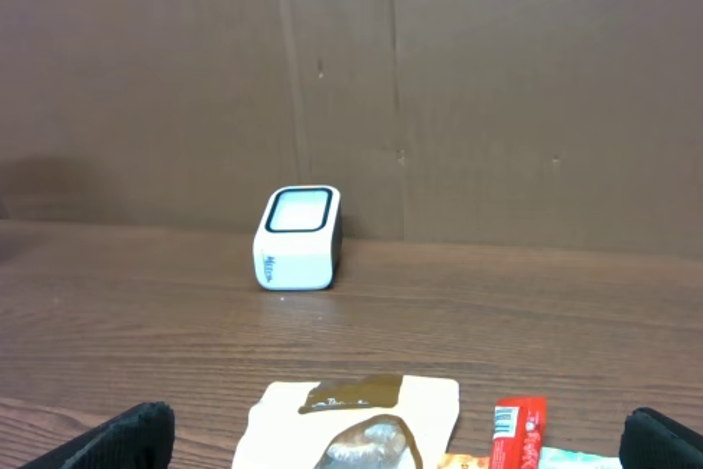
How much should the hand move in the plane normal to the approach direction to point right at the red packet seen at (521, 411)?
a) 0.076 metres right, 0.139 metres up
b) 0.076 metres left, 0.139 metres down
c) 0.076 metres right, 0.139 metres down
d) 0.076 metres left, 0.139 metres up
c
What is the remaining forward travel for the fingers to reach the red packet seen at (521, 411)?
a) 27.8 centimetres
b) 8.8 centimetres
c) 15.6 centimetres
c
